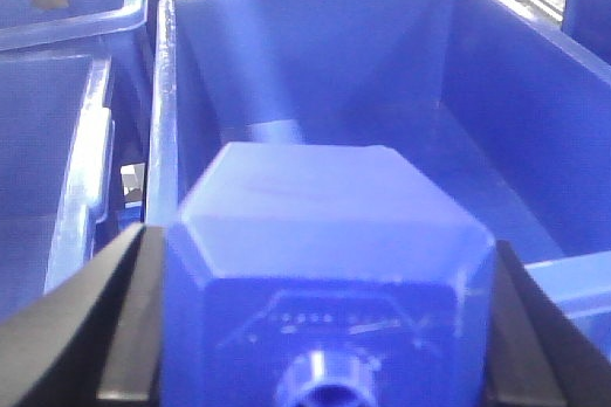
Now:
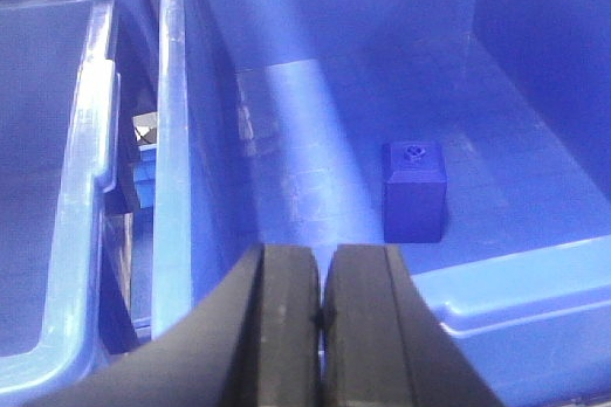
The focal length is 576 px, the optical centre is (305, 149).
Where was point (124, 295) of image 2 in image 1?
hidden
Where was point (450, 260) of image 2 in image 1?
hidden
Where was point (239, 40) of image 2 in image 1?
[225, 98]
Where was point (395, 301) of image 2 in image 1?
on the gripper
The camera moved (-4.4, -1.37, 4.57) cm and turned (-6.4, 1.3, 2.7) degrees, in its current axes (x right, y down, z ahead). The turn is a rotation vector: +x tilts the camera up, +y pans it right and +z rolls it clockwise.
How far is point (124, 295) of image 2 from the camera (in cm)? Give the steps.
In image 1: hidden, so can't triangulate
Estimated depth ≈ 39.6 cm
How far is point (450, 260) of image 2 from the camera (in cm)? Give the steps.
In image 1: hidden, so can't triangulate
Estimated depth ≈ 44.7 cm
